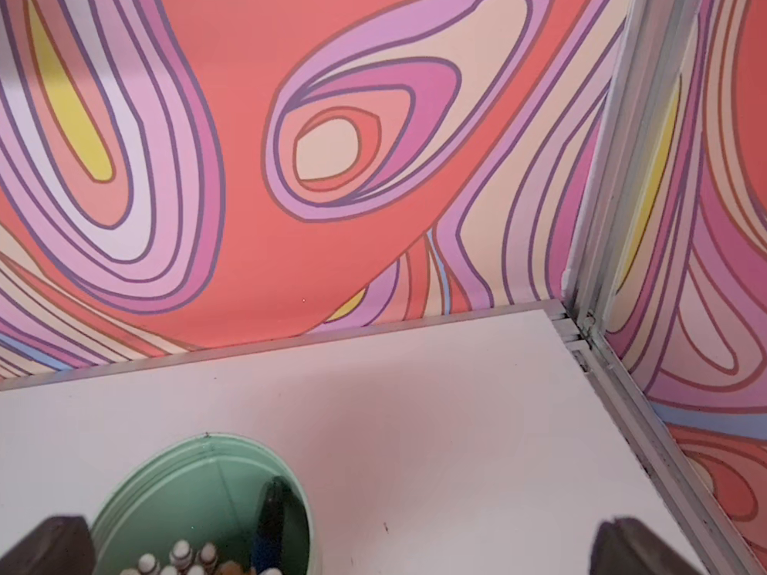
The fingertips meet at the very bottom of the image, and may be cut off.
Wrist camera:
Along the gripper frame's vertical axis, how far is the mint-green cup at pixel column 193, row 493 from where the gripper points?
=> 0.140 metres down
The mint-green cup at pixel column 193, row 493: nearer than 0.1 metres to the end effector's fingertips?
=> No
